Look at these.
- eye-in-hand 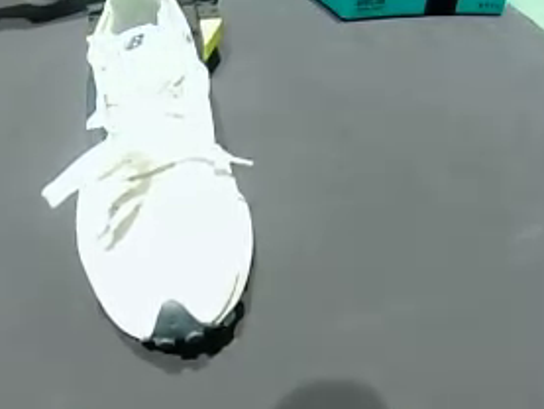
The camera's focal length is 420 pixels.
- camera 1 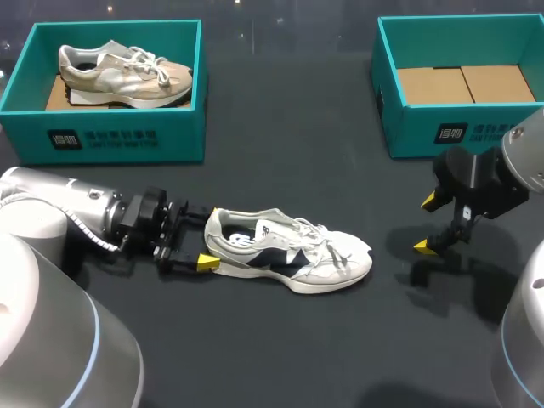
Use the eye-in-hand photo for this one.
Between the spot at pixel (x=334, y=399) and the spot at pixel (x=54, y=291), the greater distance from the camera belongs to the spot at pixel (x=54, y=291).
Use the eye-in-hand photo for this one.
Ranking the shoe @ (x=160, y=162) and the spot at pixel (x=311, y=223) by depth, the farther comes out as the spot at pixel (x=311, y=223).
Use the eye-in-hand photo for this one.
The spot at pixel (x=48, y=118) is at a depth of 361 mm.
